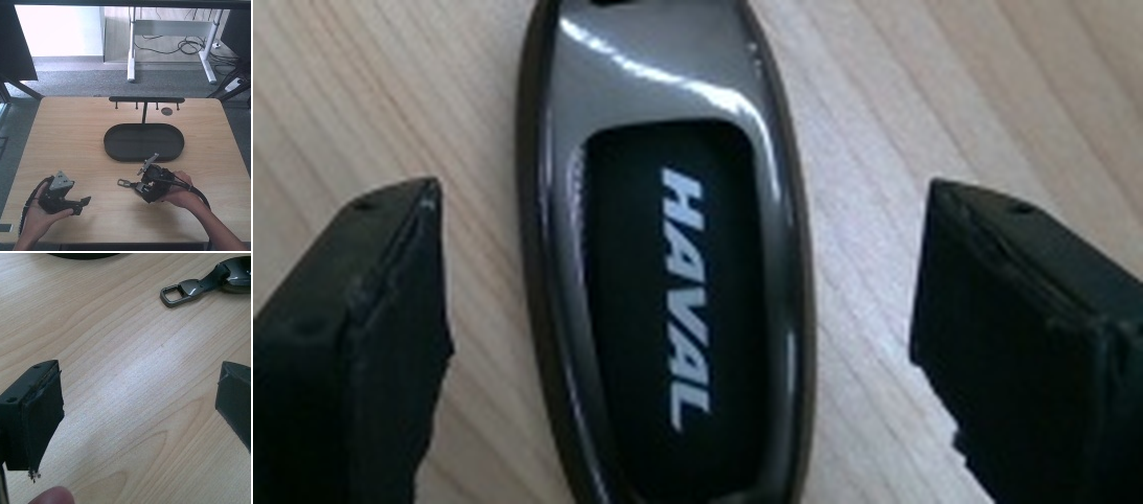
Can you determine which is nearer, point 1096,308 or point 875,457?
point 1096,308

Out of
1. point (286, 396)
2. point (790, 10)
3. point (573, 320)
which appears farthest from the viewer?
point (790, 10)

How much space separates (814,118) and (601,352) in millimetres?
53

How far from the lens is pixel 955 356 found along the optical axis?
0.315ft

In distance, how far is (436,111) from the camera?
5.26 inches

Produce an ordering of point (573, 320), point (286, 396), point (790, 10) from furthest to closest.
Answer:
1. point (790, 10)
2. point (573, 320)
3. point (286, 396)

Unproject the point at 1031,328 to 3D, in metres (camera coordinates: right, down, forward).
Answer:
(0.029, 0.007, 0.081)

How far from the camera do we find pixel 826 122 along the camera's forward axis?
0.14m

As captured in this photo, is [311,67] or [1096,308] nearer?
[1096,308]

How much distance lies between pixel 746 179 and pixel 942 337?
37 mm

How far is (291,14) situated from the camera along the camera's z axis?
0.13 m

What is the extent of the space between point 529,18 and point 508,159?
2.3 cm

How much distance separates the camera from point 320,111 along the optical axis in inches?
5.14

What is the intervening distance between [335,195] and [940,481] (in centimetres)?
10.6

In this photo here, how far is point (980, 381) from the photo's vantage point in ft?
0.30

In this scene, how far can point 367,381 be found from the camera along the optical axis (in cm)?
7.0

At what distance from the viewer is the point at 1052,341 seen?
0.257ft

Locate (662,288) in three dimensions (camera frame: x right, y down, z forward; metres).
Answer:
(-0.005, 0.005, 0.123)

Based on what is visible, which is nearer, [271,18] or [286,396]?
[286,396]

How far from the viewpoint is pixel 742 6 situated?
0.403ft

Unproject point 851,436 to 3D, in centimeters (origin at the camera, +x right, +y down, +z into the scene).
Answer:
(2.4, 2.9, 14.6)

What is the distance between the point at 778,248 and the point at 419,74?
0.06 meters

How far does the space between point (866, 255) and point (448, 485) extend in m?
0.08
